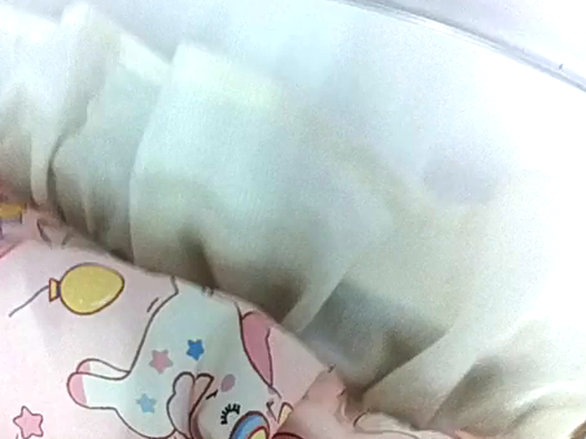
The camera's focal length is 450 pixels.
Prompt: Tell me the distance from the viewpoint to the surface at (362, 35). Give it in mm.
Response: 291 mm

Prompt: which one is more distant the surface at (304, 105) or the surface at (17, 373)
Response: the surface at (304, 105)

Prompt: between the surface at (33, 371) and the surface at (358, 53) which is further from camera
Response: the surface at (358, 53)

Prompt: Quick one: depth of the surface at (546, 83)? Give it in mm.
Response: 283 mm

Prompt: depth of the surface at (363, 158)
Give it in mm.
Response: 261 mm

